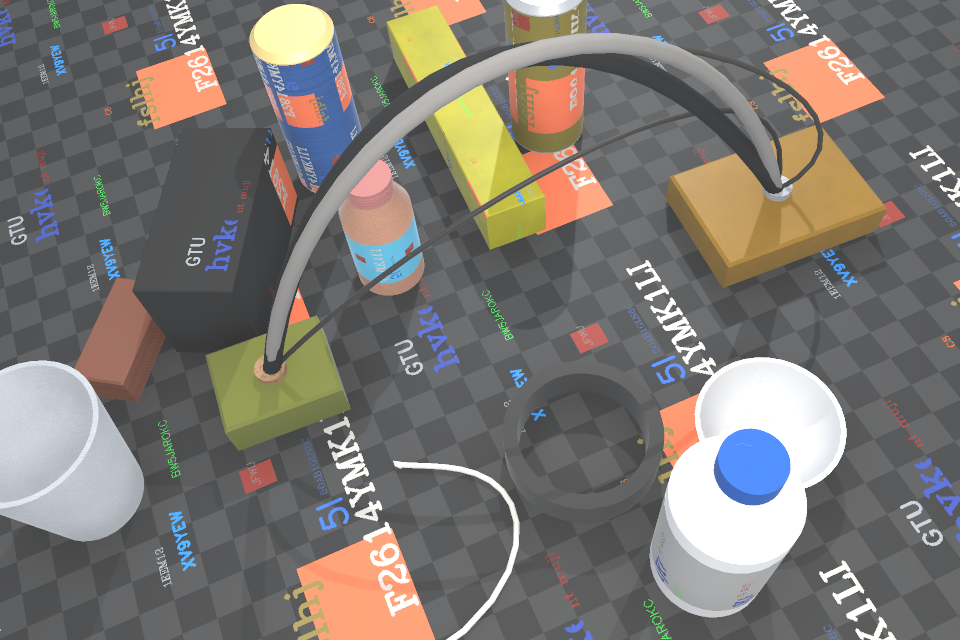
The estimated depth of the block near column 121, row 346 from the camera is 22.8 inches.
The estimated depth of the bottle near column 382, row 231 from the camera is 22.0 inches.
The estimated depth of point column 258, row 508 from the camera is 21.5 inches.
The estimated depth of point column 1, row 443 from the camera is 20.3 inches.
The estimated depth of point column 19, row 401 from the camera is 20.3 inches.
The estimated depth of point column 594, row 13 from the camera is 29.3 inches.
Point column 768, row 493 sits 14.9 inches from the camera.
